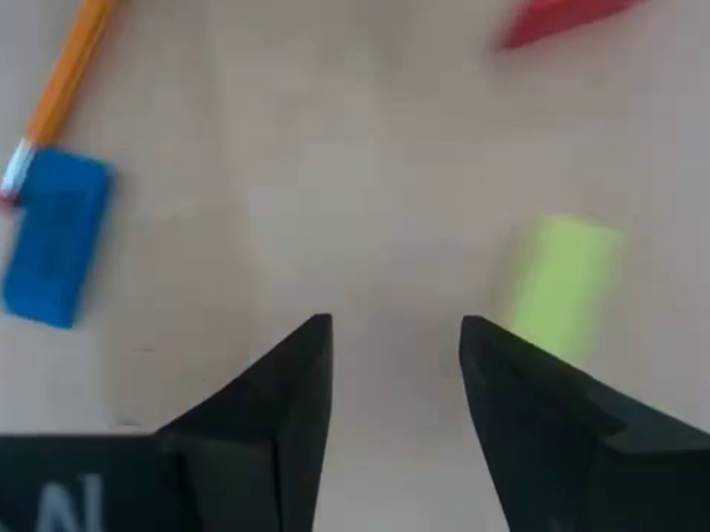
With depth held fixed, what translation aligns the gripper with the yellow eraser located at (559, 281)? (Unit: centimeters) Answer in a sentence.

Slide 4.9 centimeters right and 0.4 centimeters up.

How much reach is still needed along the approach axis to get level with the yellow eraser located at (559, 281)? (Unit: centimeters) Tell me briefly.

Looks like 2.7 centimeters.

